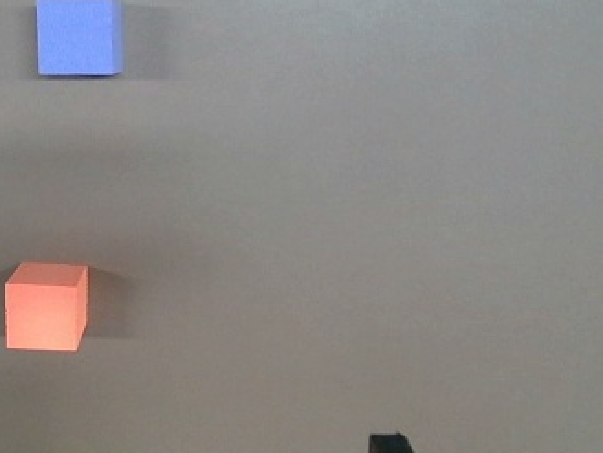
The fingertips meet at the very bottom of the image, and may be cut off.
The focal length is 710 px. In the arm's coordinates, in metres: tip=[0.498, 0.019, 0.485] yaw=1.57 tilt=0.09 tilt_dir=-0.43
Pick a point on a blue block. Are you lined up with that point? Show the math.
Blue block: pixel (79, 30)
Going straight down, the gripper lands at: (211, 147)
Offset right in the image: about -0.101 m
Offset up in the image: about 0.104 m
Image right, in the arm's axes = (cos(yaw), sin(yaw)) = (cos(1.57), sin(1.57)) = (0.001, 1.000)
Image up, in the arm's axes = (-sin(yaw), cos(yaw)) = (-1.000, 0.001)
Move = offset right * image right + offset up * image up = -0.101 * (0.001, 1.000) + 0.104 * (-1.000, 0.001) = (-0.104, -0.101) m
Goal = tip + move = (0.498, 0.019) + (-0.104, -0.101) = (0.394, -0.082) m
Distance to move = sqrt((-0.104)^2 + (-0.101)^2) = 0.145 m
Lined up (within 0.02 m)? 0.145 >= 0.02, so no
